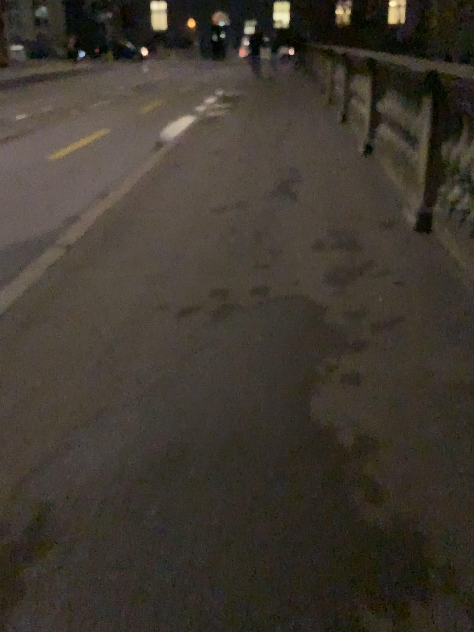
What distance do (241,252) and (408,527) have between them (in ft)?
9.02

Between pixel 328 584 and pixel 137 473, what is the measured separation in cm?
75

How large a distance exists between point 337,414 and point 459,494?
0.57 meters

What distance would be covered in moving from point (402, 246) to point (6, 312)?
2.53m

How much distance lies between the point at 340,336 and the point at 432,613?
1.61 m

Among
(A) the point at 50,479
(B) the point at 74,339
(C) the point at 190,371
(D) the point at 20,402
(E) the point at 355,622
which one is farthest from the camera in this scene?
(B) the point at 74,339

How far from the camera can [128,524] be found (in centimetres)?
188

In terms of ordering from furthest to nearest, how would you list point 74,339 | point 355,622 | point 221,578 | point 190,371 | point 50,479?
point 74,339
point 190,371
point 50,479
point 221,578
point 355,622

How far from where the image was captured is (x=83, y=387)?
2.67 metres

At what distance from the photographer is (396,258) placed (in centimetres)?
404

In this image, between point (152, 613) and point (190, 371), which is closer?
point (152, 613)

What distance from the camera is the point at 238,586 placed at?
5.41 feet

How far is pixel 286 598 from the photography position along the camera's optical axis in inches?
63.2

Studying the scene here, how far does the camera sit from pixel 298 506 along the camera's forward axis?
6.34 ft

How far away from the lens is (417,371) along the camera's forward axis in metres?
2.67

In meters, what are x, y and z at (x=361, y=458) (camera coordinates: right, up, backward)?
(0.41, -0.48, -2.14)

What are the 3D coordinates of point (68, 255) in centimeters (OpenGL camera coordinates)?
(-118, 42, -447)

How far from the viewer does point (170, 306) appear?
3486mm

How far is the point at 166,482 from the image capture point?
6.76 feet

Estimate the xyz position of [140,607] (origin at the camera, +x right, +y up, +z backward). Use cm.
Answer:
(-24, -73, -160)

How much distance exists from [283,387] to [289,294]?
1.06 m

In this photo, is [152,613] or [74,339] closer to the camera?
[152,613]
